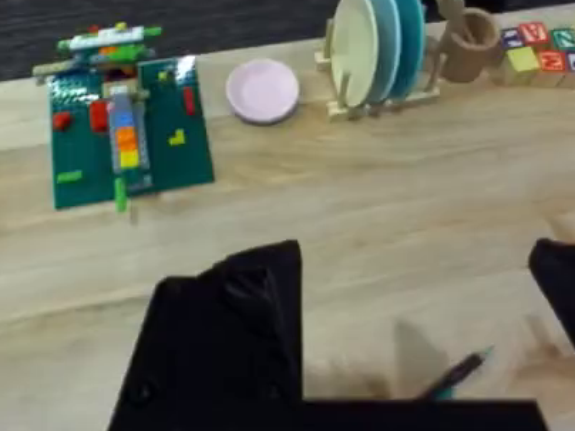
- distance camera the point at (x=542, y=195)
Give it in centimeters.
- ~54.5 cm
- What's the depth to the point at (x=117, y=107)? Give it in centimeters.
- ~49.8 cm
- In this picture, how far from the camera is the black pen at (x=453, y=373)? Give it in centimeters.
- ~47.1 cm
